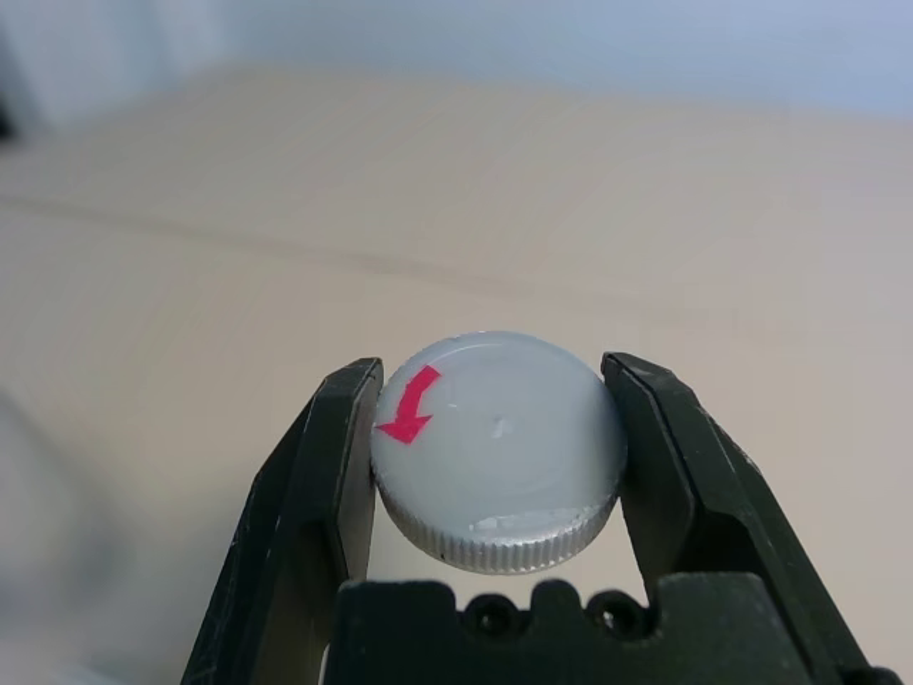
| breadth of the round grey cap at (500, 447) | 4.6cm. |
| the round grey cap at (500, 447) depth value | 10.1cm. |
